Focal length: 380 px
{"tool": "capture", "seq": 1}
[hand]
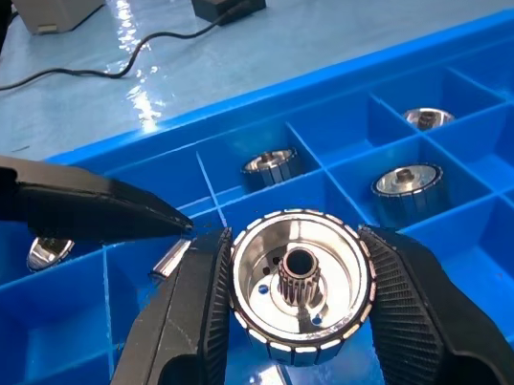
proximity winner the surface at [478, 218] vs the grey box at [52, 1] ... The surface at [478, 218].
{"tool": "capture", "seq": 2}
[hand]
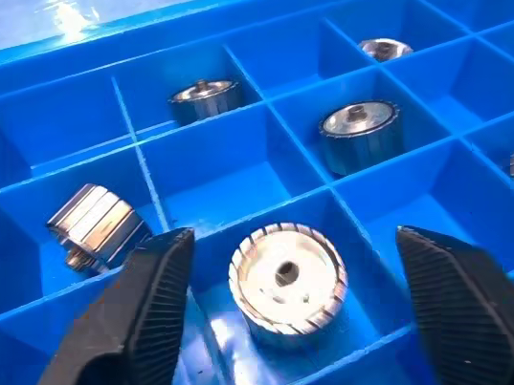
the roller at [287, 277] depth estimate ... 12.2 cm.
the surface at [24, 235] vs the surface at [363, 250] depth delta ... 2.3 cm.
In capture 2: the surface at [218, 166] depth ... 17.6 cm.
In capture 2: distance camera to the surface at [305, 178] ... 15.3 cm.
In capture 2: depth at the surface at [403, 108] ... 16.9 cm.
